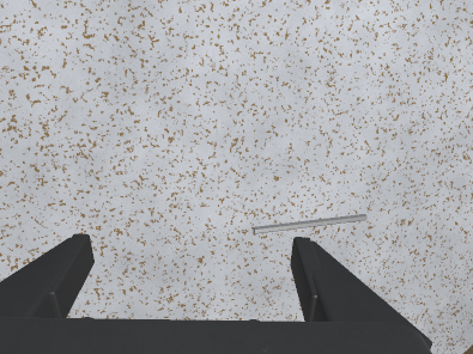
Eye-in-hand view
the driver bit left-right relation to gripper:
Right
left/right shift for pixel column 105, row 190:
Left 6.1 cm
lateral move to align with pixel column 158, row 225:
Left 3.1 cm
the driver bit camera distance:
24.2 cm
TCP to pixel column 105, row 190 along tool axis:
9.0 cm
